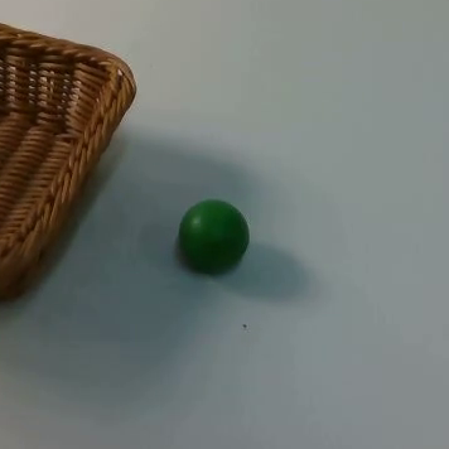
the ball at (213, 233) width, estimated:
4.5 cm
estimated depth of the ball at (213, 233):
47.2 cm
